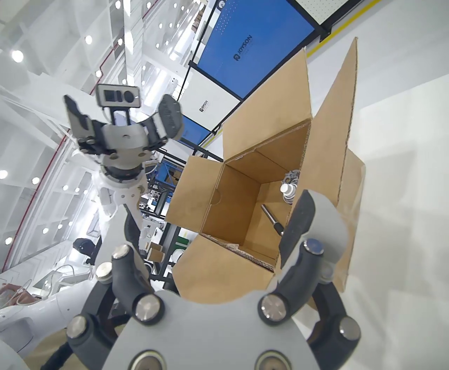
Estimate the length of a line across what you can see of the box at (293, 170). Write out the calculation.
Real size ≈ 45.1 cm
Edge pixels: (181, 177), (364, 166)
Apparent size = sqrt((364 - 181)^2 + (177 - 166)^2) = 183 px
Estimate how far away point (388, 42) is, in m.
1.01
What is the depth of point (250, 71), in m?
2.45
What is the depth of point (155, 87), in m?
5.20
